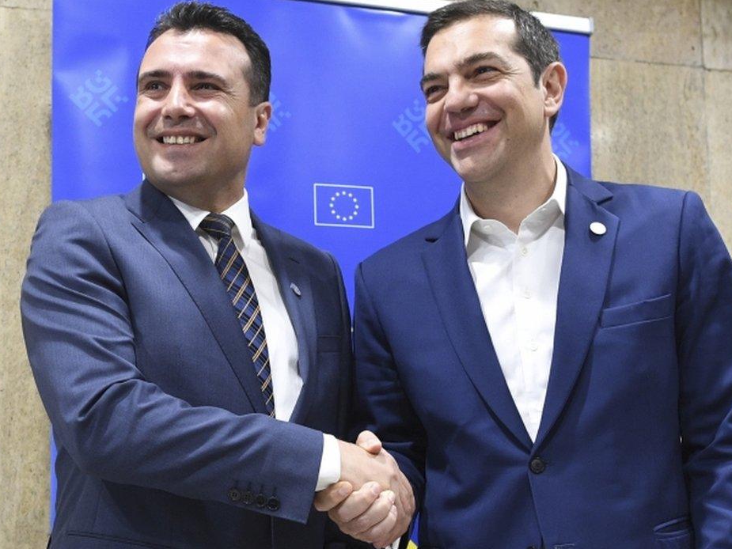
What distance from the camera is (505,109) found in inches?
113

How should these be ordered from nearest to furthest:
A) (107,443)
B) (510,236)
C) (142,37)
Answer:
(107,443)
(510,236)
(142,37)

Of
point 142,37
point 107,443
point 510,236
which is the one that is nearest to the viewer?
point 107,443

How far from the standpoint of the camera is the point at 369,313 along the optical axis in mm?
2887

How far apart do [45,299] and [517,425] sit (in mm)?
1111

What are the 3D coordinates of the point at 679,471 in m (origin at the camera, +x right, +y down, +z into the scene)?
(0.72, 0.45, 2.56)

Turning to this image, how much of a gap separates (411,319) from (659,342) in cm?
60

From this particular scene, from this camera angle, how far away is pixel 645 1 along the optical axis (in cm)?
469

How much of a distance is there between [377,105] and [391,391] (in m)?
1.40

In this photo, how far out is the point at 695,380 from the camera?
2.58m

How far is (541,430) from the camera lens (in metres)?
2.51

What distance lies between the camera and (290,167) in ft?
12.3

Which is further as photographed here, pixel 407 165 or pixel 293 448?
pixel 407 165

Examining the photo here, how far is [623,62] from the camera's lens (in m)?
4.60

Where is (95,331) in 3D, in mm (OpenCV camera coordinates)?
(-596, 126, 2457)

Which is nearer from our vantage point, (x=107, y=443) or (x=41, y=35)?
(x=107, y=443)

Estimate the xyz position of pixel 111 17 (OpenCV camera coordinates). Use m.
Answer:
(-0.83, -0.84, 3.62)

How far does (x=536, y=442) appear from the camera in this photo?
8.23 feet

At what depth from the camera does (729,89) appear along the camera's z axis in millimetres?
4695

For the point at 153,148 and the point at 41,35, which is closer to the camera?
the point at 153,148

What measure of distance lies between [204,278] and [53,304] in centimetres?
35

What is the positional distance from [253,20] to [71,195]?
34.5 inches

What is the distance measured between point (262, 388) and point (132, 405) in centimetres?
37
